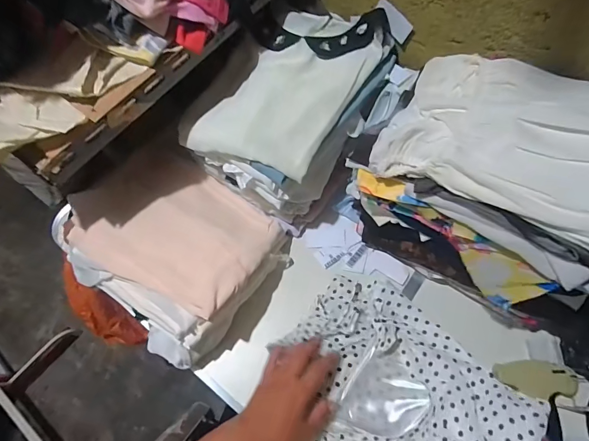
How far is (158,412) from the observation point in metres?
1.135

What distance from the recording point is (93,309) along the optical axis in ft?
2.538

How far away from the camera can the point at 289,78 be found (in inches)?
21.42

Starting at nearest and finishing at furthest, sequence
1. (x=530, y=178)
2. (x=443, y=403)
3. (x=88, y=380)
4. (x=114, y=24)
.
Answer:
(x=530, y=178) → (x=114, y=24) → (x=443, y=403) → (x=88, y=380)

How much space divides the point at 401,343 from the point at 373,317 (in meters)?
0.056

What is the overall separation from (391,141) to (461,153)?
0.087 metres

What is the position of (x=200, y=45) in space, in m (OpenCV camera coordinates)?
(-0.130, -0.242, 0.478)

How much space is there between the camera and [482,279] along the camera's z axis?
1.557 feet

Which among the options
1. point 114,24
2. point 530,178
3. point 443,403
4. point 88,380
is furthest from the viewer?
point 88,380

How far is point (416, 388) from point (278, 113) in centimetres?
46.6

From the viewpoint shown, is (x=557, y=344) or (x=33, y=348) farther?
(x=33, y=348)

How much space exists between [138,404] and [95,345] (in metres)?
0.268

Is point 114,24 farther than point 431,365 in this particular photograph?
No

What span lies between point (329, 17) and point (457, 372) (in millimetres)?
612

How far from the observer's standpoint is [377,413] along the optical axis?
1.622 feet

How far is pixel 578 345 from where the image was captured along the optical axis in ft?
1.662

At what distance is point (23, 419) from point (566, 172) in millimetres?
1563

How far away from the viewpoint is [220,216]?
0.545m

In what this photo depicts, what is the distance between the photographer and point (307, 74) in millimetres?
548

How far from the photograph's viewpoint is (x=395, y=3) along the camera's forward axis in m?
0.547

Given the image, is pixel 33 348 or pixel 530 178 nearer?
pixel 530 178

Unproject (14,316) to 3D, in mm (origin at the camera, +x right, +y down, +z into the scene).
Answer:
(-1058, 363, 1298)

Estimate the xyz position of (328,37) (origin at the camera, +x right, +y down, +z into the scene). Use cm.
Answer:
(5.8, -30.9, 58.1)
